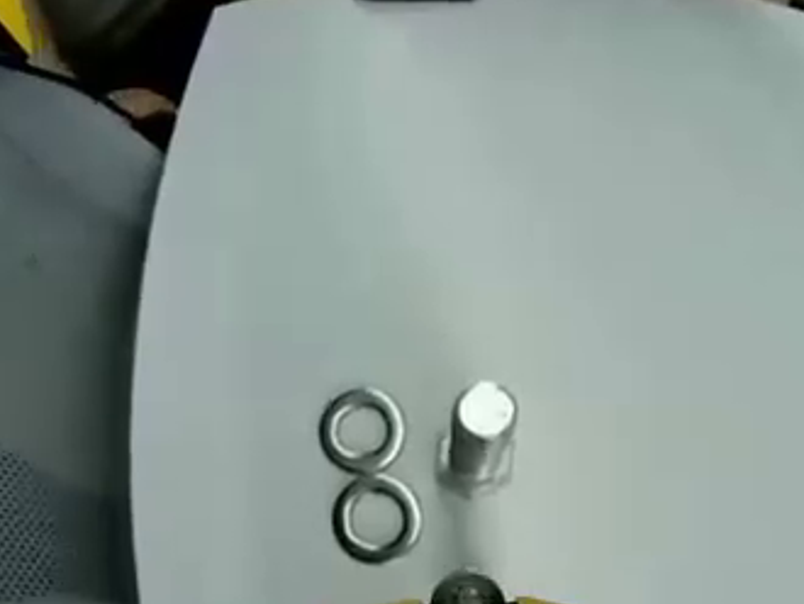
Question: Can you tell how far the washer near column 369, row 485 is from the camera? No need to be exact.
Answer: 8 in.

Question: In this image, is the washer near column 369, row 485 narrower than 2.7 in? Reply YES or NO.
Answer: YES.

